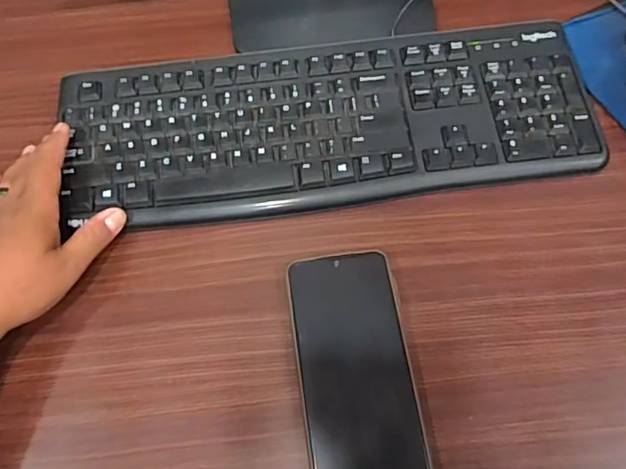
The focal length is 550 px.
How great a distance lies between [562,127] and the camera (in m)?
0.442

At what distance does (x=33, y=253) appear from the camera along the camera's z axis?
1.188ft

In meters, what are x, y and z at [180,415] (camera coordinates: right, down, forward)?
(-0.092, 0.125, 0.380)

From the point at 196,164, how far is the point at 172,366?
156 mm

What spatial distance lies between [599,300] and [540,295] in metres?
0.042

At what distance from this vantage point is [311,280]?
0.401 m

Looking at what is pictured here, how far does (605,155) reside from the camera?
0.441m

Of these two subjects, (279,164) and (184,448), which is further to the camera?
(279,164)

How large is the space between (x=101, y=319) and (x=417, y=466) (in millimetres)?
244

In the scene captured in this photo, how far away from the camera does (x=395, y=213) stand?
42.7 cm

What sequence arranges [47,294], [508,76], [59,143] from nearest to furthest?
[47,294]
[59,143]
[508,76]

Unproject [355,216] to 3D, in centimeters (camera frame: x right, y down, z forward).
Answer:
(3.3, -1.4, 42.7)

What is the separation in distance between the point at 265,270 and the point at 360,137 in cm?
13.2

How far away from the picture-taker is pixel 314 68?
46.7 centimetres

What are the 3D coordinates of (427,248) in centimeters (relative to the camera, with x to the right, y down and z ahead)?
(8.7, 1.0, 42.1)

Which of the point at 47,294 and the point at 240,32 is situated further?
the point at 240,32

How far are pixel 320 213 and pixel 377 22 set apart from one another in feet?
0.645

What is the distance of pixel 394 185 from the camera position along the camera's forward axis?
1.418ft

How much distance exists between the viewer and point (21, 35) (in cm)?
51.1

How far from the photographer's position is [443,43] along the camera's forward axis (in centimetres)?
47.3

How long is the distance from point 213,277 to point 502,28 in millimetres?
333

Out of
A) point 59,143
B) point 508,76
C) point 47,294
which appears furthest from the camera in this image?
point 508,76

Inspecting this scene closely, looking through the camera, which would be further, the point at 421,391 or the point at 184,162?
the point at 184,162
